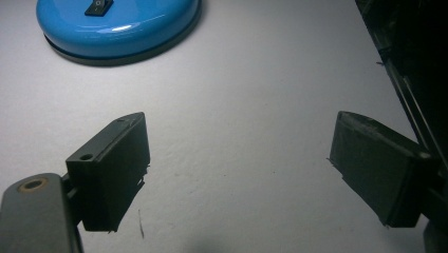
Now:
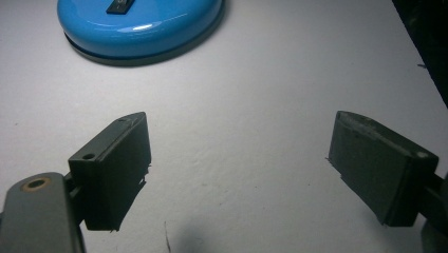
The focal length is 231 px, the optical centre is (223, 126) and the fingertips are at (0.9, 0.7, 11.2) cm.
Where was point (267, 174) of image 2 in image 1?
[236, 163]
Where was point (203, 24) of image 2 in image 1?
[180, 25]
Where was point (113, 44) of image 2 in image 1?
[92, 44]
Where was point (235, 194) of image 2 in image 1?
[205, 182]
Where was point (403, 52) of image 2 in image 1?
[364, 51]
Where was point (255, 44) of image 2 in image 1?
[228, 44]
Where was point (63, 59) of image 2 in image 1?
[43, 59]
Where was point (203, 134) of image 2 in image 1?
[177, 128]
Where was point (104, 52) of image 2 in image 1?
[83, 52]
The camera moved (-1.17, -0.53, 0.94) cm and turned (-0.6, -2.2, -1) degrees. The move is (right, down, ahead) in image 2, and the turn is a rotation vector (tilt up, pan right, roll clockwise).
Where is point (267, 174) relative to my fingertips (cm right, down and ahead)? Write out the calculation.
Match in image 1: (236, 163)
Lens distortion: small
With the camera's turn undone = (236, 163) rotated by (0.6, 2.2, 1) degrees = (244, 161)
Disparity in x = 244 - 267 = -23 px
Pixels from centre = 244 - 223 = 21 px
Depth = (focal length · move right - pixels from centre · move ahead) / disparity = (231 · (-1.17) - 21 · 0.94) / (-23) = (-270.27 - 19.74) / (-23) = -290.01 / (-23) = 12.6 cm
Right of the camera = (x - centre x) · depth / focal length = (267 - 223) · 12.6 / 231 = 2.4 cm
Down from the camera = (y - centre y) · depth / focal length = (174 - 126) · 12.6 / 231 = 2.6 cm
From the fingertips = (right, down, depth) - fingertips = (2.4, 2.6, 12.6) - (0.9, 0.7, 11.2) = (1.5, 1.9, 1.4) cm
Would the fingertips close on that exact spot? no
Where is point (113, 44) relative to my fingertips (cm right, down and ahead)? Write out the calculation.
Match in image 1: (92, 44)
Lens distortion: small
With the camera's turn undone = (92, 44) rotated by (0.6, 2.2, 1) degrees = (104, 41)
Disparity in x = 104 - 113 = -9 px, too small to triangulate
Depth by eye ≈ 16.4 cm
Right of the camera = (x - centre x) · depth / focal length = (113 - 223) · 16.4 / 231 = -7.8 cm
Down from the camera = (y - centre y) · depth / focal length = (44 - 126) · 16.4 / 231 = -5.8 cm
From the fingertips = (right, down, depth) - fingertips = (-7.8, -5.8, 16.4) - (0.9, 0.7, 11.2) = (-8.7, -6.5, 5.2) cm
Would the fingertips close on that exact spot? no
